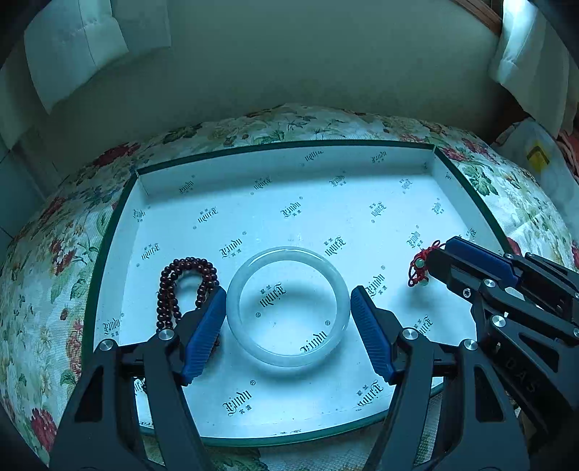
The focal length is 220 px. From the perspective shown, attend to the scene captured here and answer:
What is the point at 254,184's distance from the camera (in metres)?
0.206

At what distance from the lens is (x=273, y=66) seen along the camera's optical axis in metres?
0.330

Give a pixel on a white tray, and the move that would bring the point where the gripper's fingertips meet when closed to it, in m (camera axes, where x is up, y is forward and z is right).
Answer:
[290, 145], offset (0.116, 0.063, 0.001)

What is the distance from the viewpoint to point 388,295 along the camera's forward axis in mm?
142

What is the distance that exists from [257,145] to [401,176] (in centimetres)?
15.6

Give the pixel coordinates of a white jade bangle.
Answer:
(286, 359)

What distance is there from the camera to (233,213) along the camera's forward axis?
18.5 centimetres

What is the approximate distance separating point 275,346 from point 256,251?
0.231ft

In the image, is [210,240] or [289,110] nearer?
[210,240]

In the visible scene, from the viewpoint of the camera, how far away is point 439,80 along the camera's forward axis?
1.193 ft

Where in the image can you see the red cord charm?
[416,270]

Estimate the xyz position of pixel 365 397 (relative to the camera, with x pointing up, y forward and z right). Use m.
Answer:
(-0.098, 0.102, 0.046)

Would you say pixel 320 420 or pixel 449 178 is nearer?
pixel 320 420

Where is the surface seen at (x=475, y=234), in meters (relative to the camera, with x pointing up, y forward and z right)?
(-0.001, 0.166, 0.188)

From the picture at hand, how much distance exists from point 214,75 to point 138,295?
381mm

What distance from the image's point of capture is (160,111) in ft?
1.080

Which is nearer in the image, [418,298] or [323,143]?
[418,298]

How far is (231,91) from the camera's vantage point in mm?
347

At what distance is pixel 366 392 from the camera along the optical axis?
0.340 feet

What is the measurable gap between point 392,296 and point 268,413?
11.2 centimetres
